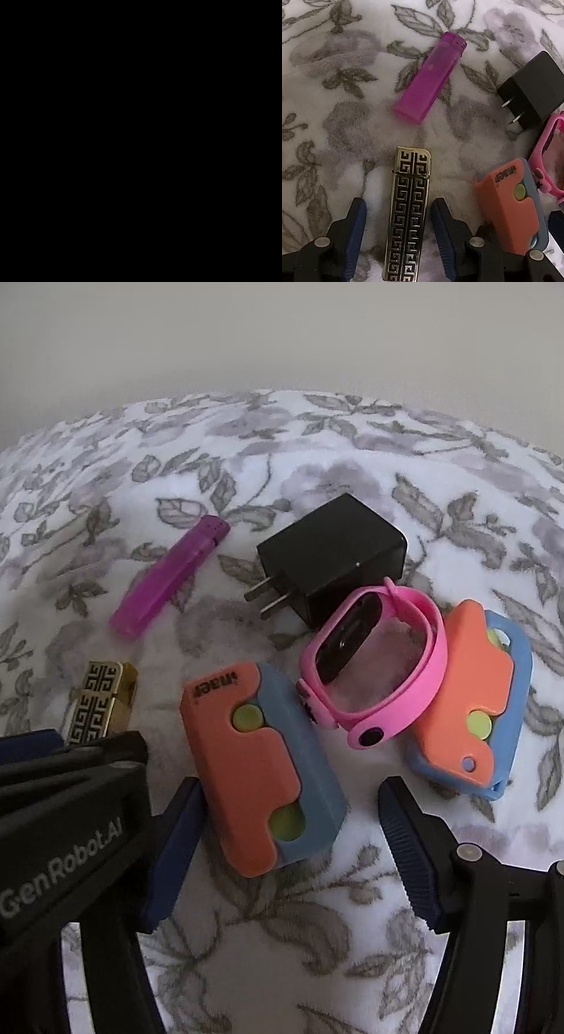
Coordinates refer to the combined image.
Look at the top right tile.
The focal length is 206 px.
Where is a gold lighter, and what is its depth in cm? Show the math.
Position in the image: (407, 216)
Edges: (390, 213), (425, 217)
Apparent size = √((425 − 390)² + (217 − 213)²) = 35 px
True size ≈ 2.0 cm
Depth = focal length × true size / apparent size = 206 × 2.0 / 35 = 11.8 cm
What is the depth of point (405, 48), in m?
0.144
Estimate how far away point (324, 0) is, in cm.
15.6
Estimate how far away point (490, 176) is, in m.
0.109
